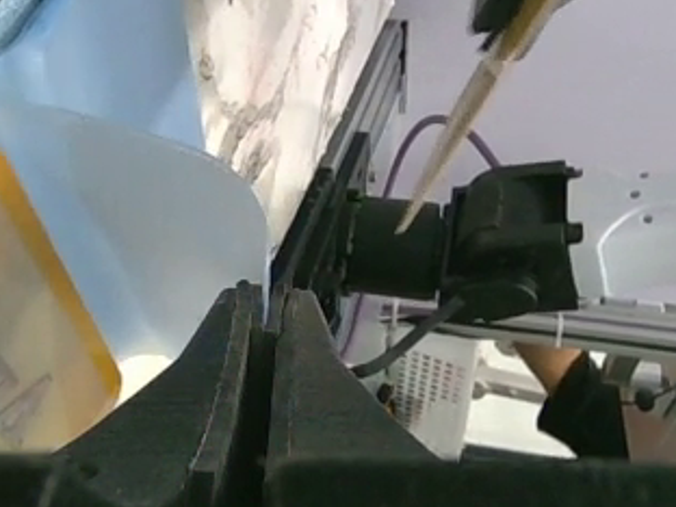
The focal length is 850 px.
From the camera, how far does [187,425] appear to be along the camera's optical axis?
0.09 meters

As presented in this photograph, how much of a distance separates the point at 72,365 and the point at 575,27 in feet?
2.17

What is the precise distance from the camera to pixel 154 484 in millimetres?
67

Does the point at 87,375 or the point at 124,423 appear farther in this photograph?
the point at 87,375

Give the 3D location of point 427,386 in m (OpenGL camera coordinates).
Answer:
(0.108, -0.160, -1.046)

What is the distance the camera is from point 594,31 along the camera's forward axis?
29.22 inches

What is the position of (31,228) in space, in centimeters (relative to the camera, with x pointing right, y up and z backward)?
(-5.7, 0.5, -15.7)

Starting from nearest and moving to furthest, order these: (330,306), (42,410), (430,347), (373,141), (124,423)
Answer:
(124,423) < (42,410) < (330,306) < (373,141) < (430,347)

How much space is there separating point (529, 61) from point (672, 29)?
4.83 inches

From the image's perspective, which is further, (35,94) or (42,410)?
(42,410)

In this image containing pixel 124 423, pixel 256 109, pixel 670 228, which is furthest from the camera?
pixel 670 228

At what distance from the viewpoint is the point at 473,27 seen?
0.20 meters

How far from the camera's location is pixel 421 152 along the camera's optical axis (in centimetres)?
83.9

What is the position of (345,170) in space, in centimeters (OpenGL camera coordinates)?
(0.5, 5.4, -54.8)

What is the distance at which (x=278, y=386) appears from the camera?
9.7cm

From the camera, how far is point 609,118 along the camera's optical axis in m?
0.79

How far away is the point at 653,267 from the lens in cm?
47.0

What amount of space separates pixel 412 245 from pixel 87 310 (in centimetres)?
34.5

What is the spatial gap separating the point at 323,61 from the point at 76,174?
319 millimetres

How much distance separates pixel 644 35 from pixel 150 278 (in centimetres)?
67.3

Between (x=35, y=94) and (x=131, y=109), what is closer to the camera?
(x=35, y=94)

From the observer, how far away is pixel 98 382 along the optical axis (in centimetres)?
19.2

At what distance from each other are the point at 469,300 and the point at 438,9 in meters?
0.36
